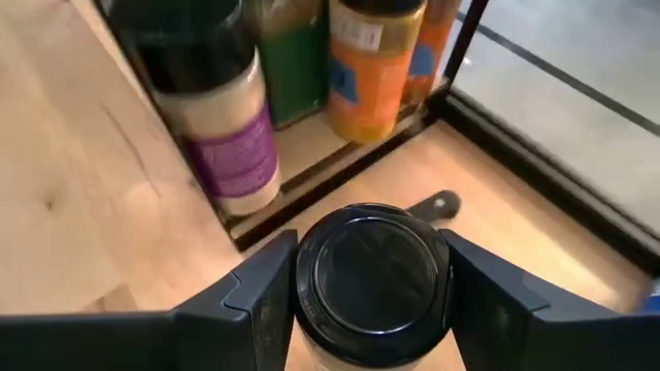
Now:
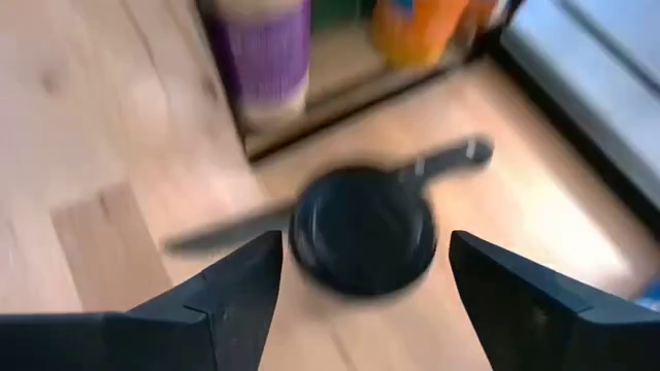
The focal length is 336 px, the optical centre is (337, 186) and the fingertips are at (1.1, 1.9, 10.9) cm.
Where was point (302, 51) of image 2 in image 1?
[269, 147]
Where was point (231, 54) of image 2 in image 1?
[205, 161]
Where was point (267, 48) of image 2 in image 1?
[236, 153]
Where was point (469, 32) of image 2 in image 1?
[417, 102]
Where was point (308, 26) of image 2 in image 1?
[271, 127]
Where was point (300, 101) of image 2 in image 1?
[274, 187]
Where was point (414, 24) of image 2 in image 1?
[362, 109]
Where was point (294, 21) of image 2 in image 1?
[256, 127]
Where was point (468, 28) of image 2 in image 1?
[415, 99]
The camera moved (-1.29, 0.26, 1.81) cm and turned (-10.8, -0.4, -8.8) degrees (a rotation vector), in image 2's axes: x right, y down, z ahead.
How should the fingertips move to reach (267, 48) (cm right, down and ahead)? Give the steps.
Match in image 1: (236, 153)
Lens distortion: small
With the camera's turn undone = (236, 153) rotated by (10.8, 0.4, 8.8) degrees = (246, 72)
Disparity in y = 72 - 48 = 24 px
Pixels from centre = 72 - 186 = -114 px
Depth = (focal length * move down - pixels from centre * move ahead) / disparity = (336 * 0.26 - (-114) * 1.81) / 24 = (87.36 - (-206.34)) / 24 = 293.7 / 24 = 12.2 cm
Right of the camera = (x - centre x) * depth / focal length = (267 - 337) * 12.2 / 336 = -2.5 cm
Down from the camera = (y - centre y) * depth / focal length = (48 - 186) * 12.2 / 336 = -5.0 cm
Offset = (right, down, depth) - fingertips = (-2.5, -5.0, 12.2) - (1.1, 1.9, 10.9) = (-3.6, -6.9, 1.3) cm
Between the fingers? no
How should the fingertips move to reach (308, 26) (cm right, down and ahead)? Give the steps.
Match in image 1: (271, 127)
Lens distortion: small
With the camera's turn undone = (271, 127) rotated by (10.8, 0.4, 8.8) degrees = (285, 49)
Disparity in x = 285 - 308 = -23 px
Pixels from centre = 285 - 337 = -52 px
Depth = (focal length * move right - pixels from centre * move ahead) / disparity = (336 * (-1.29) - (-52) * 1.81) / (-23) = (-433.44 - (-94.12)) / (-23) = -339.32 / (-23) = 14.8 cm
Right of the camera = (x - centre x) * depth / focal length = (308 - 337) * 14.8 / 336 = -1.3 cm
Down from the camera = (y - centre y) * depth / focal length = (26 - 186) * 14.8 / 336 = -7.0 cm
Offset = (right, down, depth) - fingertips = (-1.3, -7.0, 14.8) - (1.1, 1.9, 10.9) = (-2.4, -8.9, 3.9) cm
Between the fingers? no
